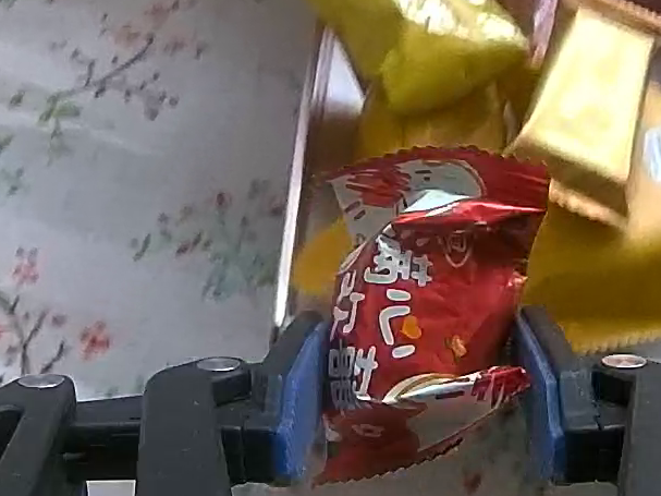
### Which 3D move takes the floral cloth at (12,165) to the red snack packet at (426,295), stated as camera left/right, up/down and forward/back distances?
right: 14.4 centimeters; down: 1.8 centimeters; back: 11.6 centimeters

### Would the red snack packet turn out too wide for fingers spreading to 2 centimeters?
yes

